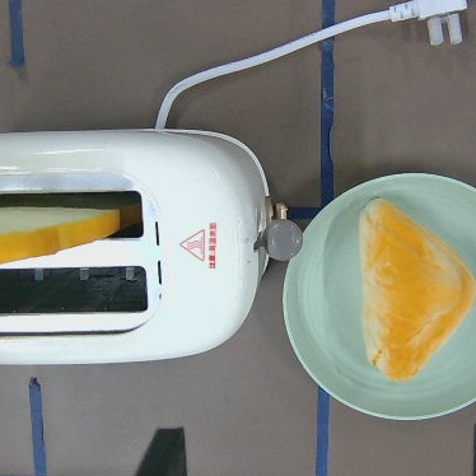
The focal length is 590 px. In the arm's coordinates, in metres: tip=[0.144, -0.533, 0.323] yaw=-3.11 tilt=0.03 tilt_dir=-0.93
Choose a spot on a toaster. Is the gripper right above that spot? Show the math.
Toaster: at (161, 290)
Going straight down, the gripper lands at: (306, 272)
Error right in the picture ≈ -0.082 m
Error up in the picture ≈ 0.014 m (measured in the arm's xy plane; from this camera angle, the point appears below the landing spot)
Picture right, in the arm's axes = (cos(yaw), sin(yaw)) = (cos(-3.11), sin(-3.11)) = (-1.000, -0.032)
Picture up, in the arm's axes = (-sin(yaw), cos(yaw)) = (0.032, -1.000)
Move = error right × picture right + error up × picture up = -0.082 × (-1.000, -0.032) + 0.014 × (0.032, -1.000) = (0.082, -0.011) m
Target = tip + move = (0.144, -0.533) + (0.082, -0.011) = (0.226, -0.544) m
Length of the move = √(0.082² + (-0.011)²) = 0.083 m
Lined up (within 0.02 m)? 0.083 ≥ 0.02, so no
